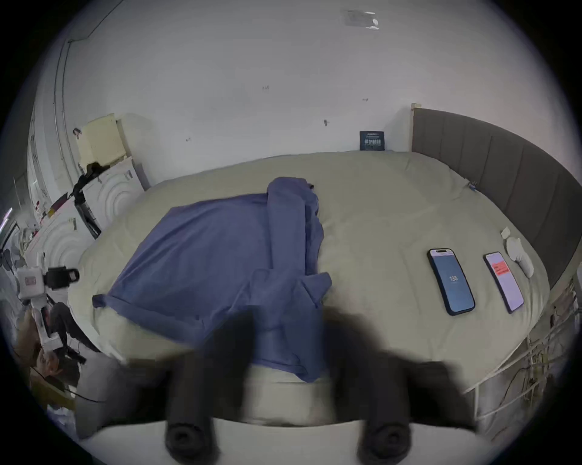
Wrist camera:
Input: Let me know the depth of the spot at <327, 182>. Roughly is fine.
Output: ~597mm
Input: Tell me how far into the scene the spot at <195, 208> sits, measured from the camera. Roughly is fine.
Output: ~543mm
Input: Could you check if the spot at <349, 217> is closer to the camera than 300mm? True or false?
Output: false
